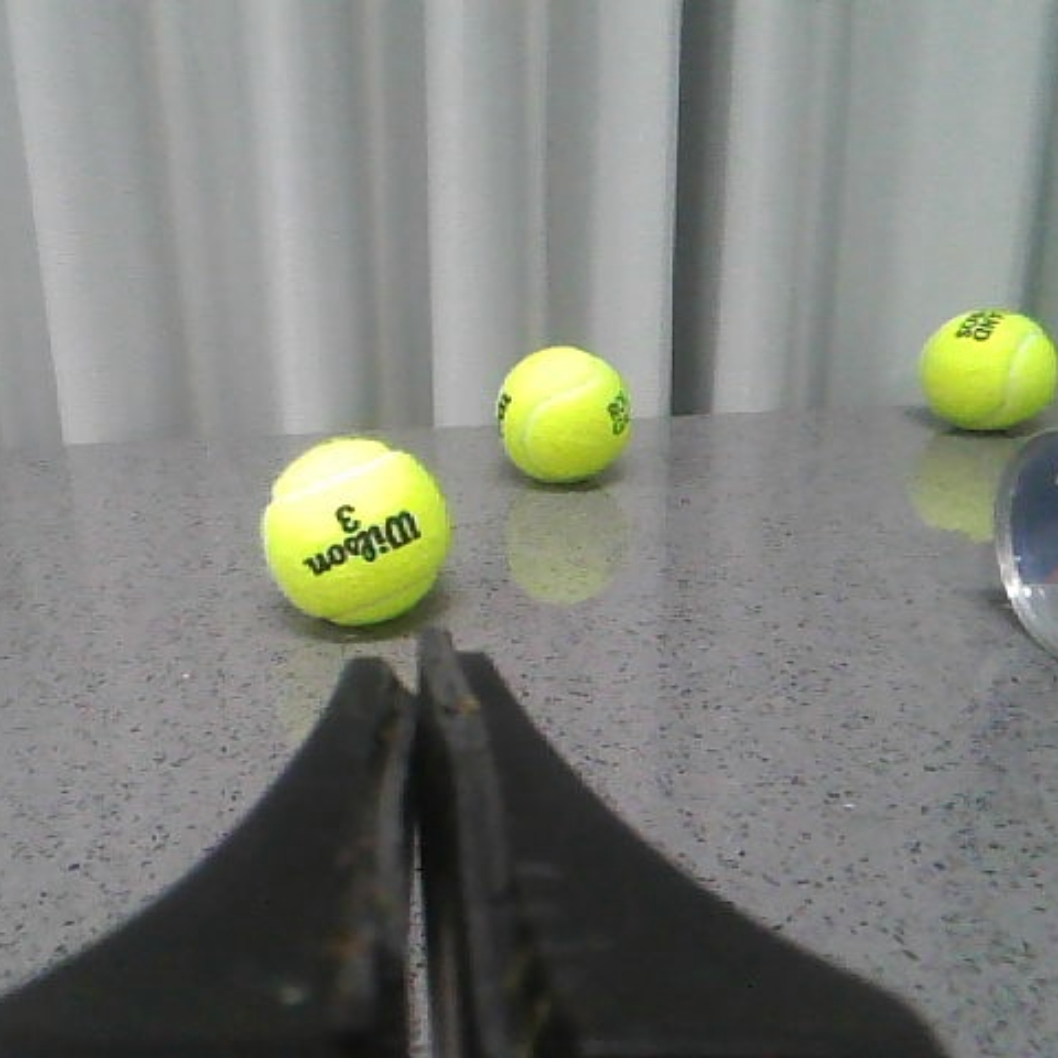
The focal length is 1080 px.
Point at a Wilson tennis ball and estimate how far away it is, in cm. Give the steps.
Position in the image: (990, 364)
Opposite edges: (989, 309), (989, 428)
Apparent span = 428 - 309 = 119 px
Actual span ≈ 6.4 cm
Depth = focal length * actual span / apparent span = 1080 * 6.4 / 119 = 58.1 cm
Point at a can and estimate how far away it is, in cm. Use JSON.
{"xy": [1054, 516], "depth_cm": 36.7}
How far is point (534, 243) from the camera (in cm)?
66.1
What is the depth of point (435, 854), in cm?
10.1
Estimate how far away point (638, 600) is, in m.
0.407
